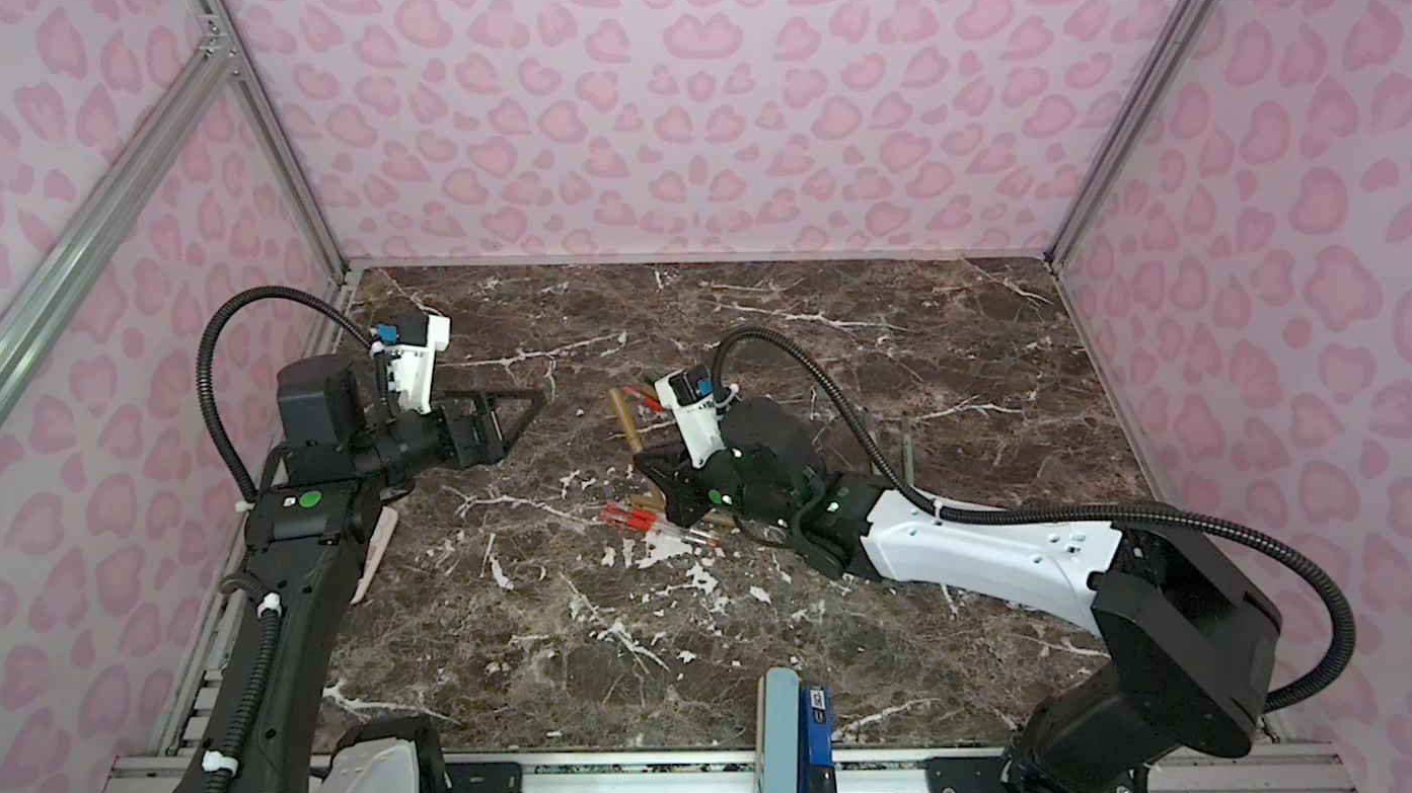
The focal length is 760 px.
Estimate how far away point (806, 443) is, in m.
0.64
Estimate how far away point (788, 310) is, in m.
1.16
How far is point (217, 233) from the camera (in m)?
0.98
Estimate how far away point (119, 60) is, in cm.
80.0
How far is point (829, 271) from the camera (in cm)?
121.5
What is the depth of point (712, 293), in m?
1.19
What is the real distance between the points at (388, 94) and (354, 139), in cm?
9.7
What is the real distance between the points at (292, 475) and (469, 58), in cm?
62.2
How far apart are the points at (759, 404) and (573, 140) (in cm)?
59.2
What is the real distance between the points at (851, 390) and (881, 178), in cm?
33.3
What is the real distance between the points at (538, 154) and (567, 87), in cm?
12.0
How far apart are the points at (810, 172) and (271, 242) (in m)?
0.80
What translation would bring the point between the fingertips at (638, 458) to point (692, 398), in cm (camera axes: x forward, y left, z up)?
-10.5, -5.4, 7.5
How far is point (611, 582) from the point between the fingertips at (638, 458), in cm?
18.4
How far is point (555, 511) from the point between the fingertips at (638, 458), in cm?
19.9
